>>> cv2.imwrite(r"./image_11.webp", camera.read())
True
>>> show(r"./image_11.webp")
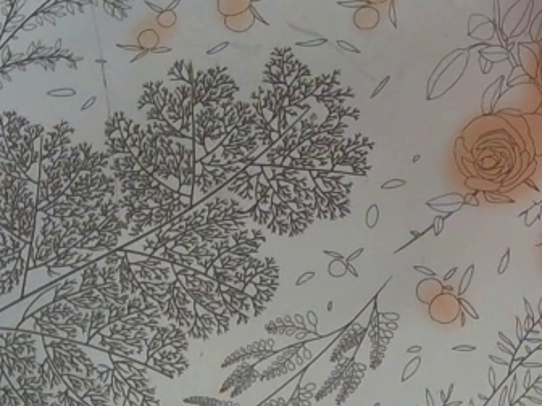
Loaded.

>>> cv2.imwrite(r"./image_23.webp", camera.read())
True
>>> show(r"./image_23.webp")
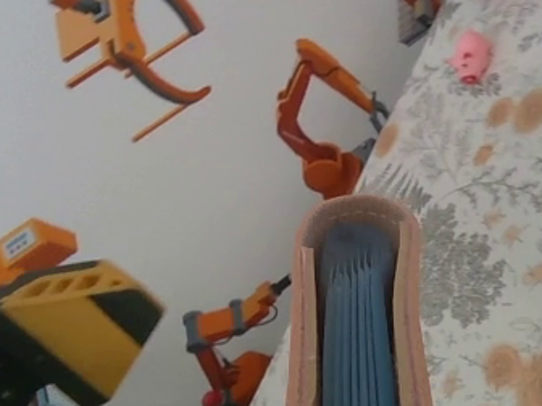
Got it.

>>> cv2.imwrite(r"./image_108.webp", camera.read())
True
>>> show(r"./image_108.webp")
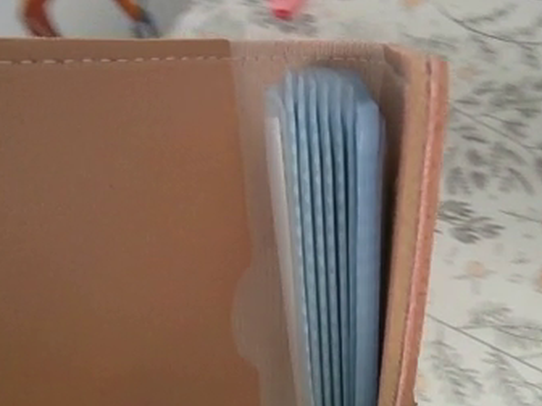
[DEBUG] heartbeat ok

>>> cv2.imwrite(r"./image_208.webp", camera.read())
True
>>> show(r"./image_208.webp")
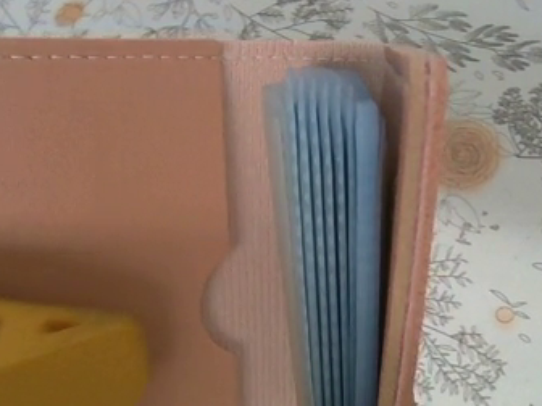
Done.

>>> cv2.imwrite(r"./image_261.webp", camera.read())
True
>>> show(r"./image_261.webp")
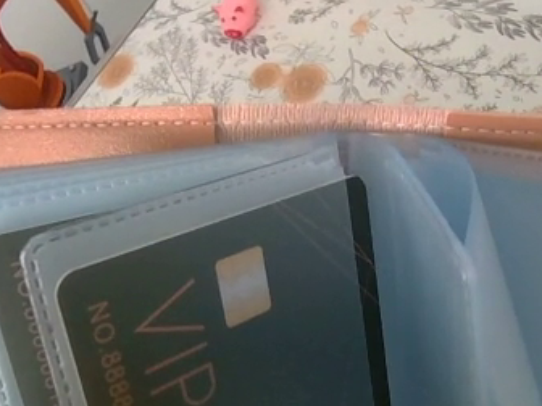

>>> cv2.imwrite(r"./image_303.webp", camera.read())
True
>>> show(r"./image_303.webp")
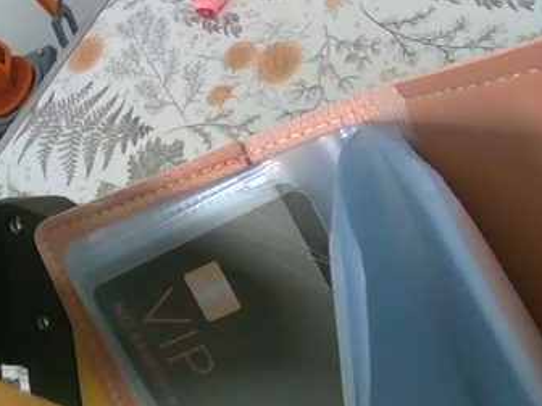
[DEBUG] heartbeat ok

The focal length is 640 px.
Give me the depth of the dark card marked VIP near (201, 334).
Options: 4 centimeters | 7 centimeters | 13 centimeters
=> 13 centimeters
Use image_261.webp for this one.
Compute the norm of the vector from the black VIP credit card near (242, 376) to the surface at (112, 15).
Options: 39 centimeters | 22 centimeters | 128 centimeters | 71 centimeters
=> 71 centimeters
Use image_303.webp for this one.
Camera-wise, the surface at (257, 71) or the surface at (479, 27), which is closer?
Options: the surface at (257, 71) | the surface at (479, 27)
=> the surface at (479, 27)
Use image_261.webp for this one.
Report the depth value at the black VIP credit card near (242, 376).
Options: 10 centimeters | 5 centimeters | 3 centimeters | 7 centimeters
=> 10 centimeters
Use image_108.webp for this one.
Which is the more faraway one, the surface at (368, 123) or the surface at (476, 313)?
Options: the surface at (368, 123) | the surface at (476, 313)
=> the surface at (476, 313)
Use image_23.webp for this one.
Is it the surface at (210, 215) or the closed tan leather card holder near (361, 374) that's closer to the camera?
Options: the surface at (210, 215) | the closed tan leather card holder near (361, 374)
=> the closed tan leather card holder near (361, 374)
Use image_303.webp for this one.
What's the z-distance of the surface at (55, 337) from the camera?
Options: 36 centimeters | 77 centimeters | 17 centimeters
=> 17 centimeters
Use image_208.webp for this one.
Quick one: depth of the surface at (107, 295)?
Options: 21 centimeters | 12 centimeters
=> 12 centimeters
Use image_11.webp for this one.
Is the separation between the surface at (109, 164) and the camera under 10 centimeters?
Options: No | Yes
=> No
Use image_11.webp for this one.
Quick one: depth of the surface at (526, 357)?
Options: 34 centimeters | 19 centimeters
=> 19 centimeters
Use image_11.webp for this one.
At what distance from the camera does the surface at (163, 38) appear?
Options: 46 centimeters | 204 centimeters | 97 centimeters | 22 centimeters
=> 22 centimeters
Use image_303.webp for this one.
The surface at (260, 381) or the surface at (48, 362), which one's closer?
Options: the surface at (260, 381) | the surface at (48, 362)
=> the surface at (260, 381)
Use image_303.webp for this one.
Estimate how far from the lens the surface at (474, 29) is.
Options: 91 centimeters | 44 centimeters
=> 44 centimeters
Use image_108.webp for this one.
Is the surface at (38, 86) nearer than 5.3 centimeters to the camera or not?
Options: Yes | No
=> No
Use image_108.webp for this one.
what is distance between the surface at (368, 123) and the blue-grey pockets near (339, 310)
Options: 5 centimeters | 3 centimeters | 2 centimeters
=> 2 centimeters
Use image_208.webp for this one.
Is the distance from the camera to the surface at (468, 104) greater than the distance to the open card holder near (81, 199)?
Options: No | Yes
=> Yes
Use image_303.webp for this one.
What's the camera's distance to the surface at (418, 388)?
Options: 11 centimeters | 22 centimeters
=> 11 centimeters
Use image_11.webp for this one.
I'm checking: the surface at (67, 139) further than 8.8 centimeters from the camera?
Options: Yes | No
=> Yes
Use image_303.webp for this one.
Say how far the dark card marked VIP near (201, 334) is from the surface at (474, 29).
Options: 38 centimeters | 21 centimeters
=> 38 centimeters
